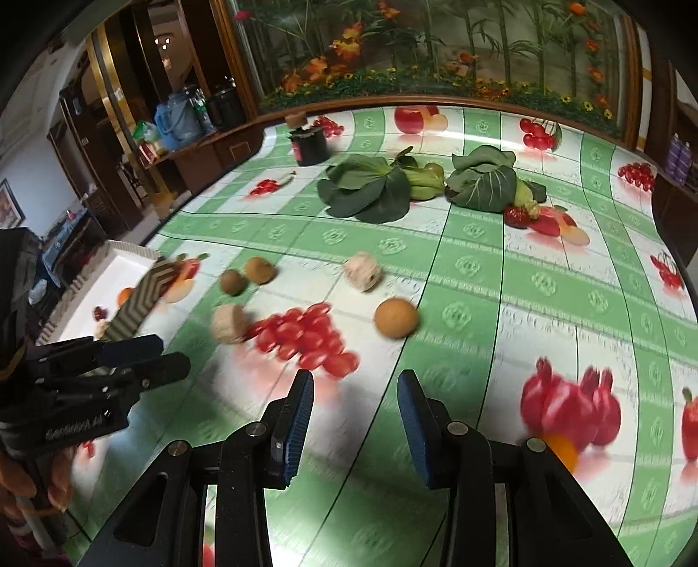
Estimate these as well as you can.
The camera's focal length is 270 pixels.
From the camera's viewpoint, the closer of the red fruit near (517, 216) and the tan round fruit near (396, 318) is the tan round fruit.
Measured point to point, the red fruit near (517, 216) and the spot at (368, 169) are 0.163m apart.
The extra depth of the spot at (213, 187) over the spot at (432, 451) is 0.360m.
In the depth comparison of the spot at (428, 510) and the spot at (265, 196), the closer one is the spot at (428, 510).
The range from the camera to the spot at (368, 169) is 0.263m.
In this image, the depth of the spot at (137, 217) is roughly 2.679m.
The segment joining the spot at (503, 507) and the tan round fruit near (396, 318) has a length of 0.130m.
